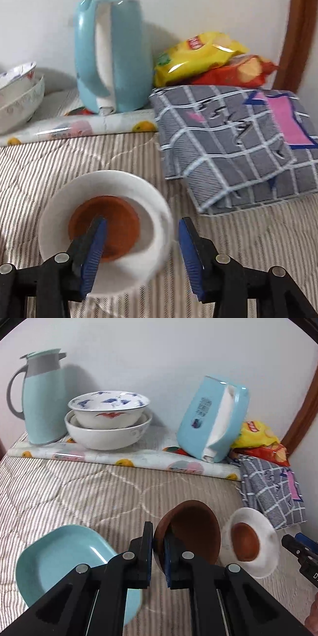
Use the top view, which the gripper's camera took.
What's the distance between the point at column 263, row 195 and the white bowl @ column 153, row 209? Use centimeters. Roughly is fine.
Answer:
16 cm
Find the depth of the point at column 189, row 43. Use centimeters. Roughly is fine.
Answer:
33 cm
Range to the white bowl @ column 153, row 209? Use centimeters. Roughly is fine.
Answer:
17 cm
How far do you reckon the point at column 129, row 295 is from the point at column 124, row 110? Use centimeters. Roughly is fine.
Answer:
27 cm
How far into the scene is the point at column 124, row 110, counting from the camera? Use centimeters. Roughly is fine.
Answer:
32 cm
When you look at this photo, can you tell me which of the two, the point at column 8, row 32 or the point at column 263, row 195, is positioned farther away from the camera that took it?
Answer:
the point at column 8, row 32
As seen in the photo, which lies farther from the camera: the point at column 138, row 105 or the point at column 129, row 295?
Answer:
the point at column 138, row 105
